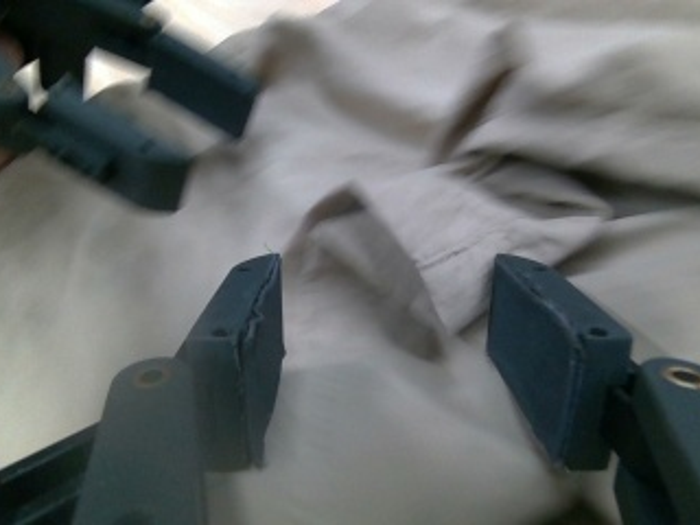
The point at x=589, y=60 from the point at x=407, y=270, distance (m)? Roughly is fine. Approximately 0.07 m.
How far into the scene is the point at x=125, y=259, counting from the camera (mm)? Approximately 186 mm.
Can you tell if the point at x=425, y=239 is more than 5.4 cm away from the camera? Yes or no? Yes.
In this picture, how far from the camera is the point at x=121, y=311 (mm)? Approximately 173 mm.
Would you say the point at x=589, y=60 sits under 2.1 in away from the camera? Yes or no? No.
